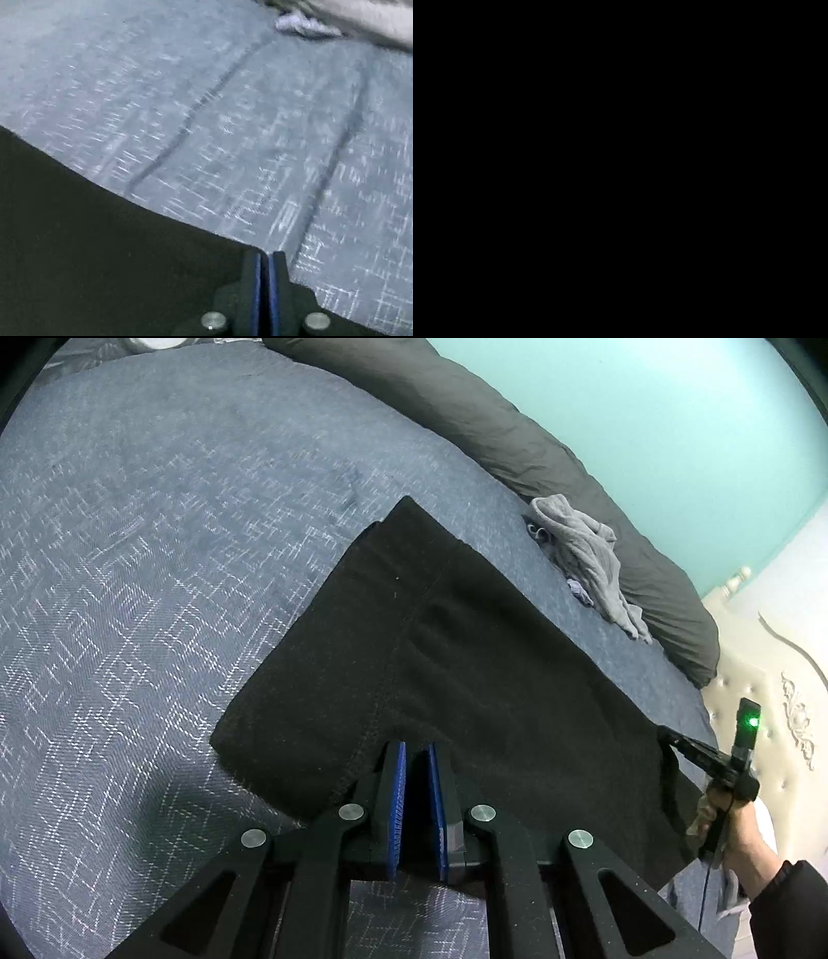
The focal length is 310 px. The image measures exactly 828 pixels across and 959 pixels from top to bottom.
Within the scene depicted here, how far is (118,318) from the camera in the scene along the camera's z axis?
0.126 m

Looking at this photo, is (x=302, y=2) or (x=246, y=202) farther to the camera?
(x=302, y=2)

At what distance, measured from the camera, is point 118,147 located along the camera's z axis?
225mm

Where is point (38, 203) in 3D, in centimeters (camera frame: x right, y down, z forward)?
(-10.9, 2.0, 17.7)

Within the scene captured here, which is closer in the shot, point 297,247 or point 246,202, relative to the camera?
point 297,247

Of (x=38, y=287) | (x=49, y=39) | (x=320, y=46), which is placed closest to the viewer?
(x=38, y=287)

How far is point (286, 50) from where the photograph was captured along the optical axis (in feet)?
0.929

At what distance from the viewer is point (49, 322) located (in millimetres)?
132

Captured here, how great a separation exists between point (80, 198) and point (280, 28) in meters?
0.267

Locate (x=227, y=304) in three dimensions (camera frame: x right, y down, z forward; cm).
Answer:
(0.5, 4.0, 8.5)

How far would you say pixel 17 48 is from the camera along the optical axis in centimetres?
39.9

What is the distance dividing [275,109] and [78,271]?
177 mm

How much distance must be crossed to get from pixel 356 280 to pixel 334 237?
0.028 meters

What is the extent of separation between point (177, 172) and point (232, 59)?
0.442ft

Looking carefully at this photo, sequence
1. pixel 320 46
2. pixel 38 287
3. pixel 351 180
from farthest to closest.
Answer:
pixel 320 46 > pixel 351 180 > pixel 38 287

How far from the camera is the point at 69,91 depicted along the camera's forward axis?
28.5 centimetres

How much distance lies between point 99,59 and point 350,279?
0.315 metres

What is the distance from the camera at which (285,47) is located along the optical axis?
28.6 cm

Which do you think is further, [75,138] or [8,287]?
[75,138]

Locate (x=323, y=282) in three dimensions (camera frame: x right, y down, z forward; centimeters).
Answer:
(6.0, 6.0, 14.4)

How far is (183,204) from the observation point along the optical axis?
0.188 meters

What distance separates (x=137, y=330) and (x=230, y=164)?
0.119 meters

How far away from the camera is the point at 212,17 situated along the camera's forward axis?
34.1cm
